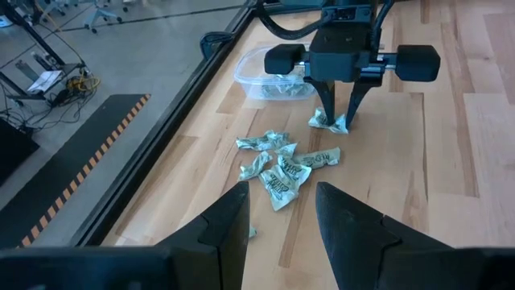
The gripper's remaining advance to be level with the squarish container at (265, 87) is 31.7 cm.
